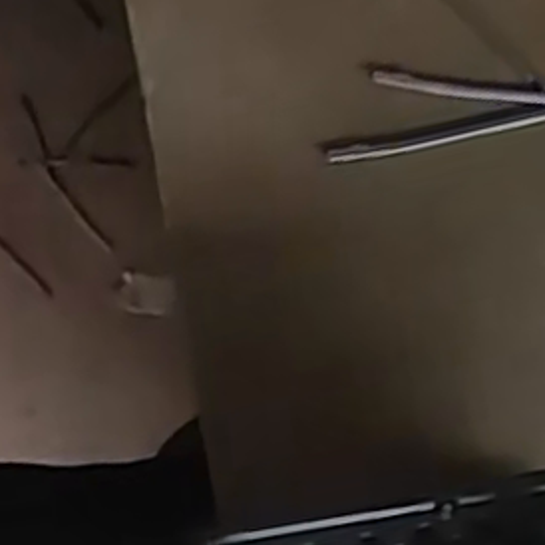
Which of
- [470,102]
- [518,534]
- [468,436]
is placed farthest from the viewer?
[470,102]

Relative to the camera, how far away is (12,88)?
109.3cm

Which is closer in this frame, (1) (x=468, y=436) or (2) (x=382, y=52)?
(1) (x=468, y=436)

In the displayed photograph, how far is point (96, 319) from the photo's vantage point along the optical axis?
100.1 cm

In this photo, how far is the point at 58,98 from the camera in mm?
1082

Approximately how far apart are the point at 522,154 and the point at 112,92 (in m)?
0.62

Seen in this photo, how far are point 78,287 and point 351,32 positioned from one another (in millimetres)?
534

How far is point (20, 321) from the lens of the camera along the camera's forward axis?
0.99 m

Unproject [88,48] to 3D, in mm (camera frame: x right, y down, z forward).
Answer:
(-165, -199, 1093)

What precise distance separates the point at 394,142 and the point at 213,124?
7.6 cm

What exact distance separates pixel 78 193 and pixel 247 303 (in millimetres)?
585

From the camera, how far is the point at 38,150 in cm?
106.8

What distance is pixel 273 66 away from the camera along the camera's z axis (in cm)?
52.4

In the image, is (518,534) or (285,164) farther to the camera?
(285,164)

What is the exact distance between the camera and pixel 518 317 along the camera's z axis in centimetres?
49.1

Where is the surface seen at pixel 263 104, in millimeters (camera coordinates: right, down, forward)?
(-4, -70, 516)

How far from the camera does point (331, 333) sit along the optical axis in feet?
1.58

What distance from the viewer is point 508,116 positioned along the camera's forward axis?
523 mm

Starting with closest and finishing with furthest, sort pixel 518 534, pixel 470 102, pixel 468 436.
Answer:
pixel 518 534
pixel 468 436
pixel 470 102

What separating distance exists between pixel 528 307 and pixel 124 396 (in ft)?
1.76

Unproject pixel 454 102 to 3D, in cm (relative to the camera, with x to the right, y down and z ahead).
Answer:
(7.7, -7.2, 52.3)

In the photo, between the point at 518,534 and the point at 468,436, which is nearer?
the point at 518,534
